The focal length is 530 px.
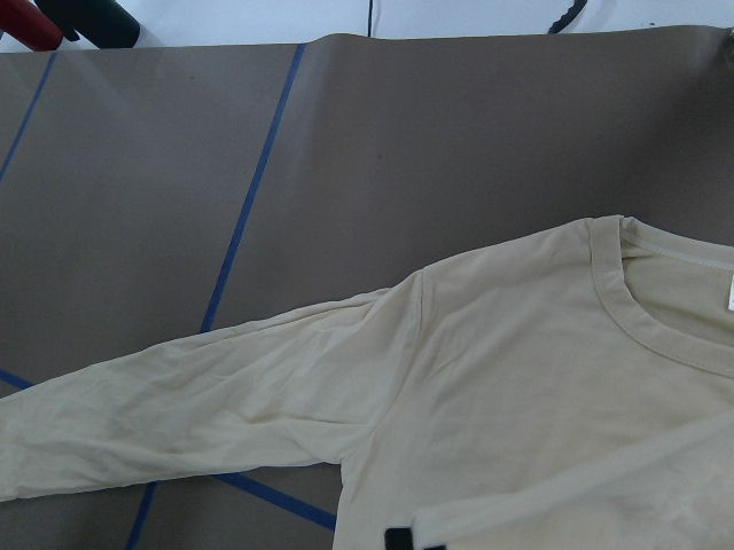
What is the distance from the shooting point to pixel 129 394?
478mm

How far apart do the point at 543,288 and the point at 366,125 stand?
0.693 ft

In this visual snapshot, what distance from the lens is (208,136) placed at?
54.0 cm

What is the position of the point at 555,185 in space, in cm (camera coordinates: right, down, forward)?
(13.6, -6.4, 38.4)

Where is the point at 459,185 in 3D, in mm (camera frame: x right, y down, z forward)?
(71, -69, 415)

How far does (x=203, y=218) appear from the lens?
0.51 m

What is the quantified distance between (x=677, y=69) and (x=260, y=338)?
37.2 centimetres

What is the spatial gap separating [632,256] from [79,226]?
0.54 metres

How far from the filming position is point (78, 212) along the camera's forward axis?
587 mm

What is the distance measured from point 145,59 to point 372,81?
0.31 m

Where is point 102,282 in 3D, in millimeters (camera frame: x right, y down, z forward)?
(-270, 9, 539)

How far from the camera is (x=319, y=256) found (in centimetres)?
44.7

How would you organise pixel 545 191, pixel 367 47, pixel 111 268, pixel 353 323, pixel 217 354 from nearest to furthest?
pixel 545 191 → pixel 353 323 → pixel 217 354 → pixel 367 47 → pixel 111 268

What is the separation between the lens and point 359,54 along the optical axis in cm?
49.2

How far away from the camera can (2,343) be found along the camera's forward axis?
1.880ft

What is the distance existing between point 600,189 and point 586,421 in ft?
0.52

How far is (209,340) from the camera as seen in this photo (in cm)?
46.3

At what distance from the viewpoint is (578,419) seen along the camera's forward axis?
1.091ft

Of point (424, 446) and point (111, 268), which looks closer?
point (424, 446)

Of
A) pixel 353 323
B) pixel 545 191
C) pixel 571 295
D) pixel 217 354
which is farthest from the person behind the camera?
pixel 217 354

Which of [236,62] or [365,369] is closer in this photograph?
[365,369]

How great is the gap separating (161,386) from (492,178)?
13.09 inches

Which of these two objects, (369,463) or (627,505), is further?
(369,463)
